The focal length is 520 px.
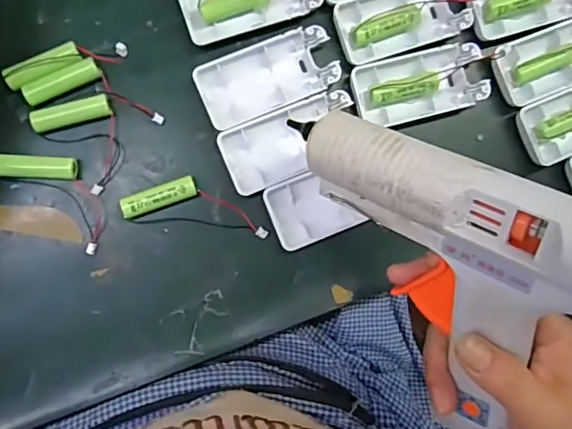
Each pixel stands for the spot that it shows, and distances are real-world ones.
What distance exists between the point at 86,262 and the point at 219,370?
0.396 ft

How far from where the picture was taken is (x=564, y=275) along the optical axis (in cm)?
22.1

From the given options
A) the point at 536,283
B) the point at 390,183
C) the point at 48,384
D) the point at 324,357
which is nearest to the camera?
the point at 536,283

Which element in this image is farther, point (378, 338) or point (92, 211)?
point (378, 338)

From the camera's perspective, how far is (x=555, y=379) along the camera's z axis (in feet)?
0.878

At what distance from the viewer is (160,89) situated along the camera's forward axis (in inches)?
13.83

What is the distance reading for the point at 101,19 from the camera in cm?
35.1

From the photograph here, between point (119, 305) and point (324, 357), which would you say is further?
point (324, 357)

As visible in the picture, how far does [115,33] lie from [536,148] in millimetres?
303

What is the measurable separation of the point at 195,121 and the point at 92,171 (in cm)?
7.6

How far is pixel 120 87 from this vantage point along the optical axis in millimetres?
350

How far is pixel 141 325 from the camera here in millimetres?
350

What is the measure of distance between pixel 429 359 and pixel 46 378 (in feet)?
0.803

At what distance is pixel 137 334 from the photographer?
34.9 cm

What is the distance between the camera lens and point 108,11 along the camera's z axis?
0.352 m

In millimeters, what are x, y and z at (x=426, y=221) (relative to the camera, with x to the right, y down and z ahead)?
(70, 3, 259)

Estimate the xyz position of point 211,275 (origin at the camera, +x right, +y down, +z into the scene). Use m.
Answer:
(-0.051, 0.042, 0.356)

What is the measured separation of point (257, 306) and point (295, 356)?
7.9cm

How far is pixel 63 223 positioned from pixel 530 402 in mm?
295

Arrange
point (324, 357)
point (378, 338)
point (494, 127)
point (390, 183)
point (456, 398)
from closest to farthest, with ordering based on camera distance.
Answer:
point (390, 183), point (456, 398), point (494, 127), point (324, 357), point (378, 338)

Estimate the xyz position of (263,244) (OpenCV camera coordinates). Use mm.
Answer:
(-15, 21, 356)

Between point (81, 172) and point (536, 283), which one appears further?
point (81, 172)

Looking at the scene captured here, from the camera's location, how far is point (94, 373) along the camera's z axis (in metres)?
0.344
